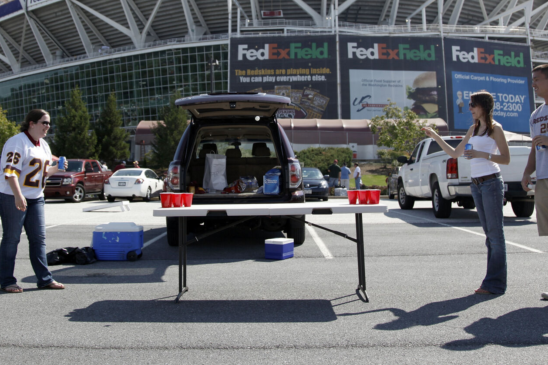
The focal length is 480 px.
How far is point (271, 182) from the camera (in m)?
6.07
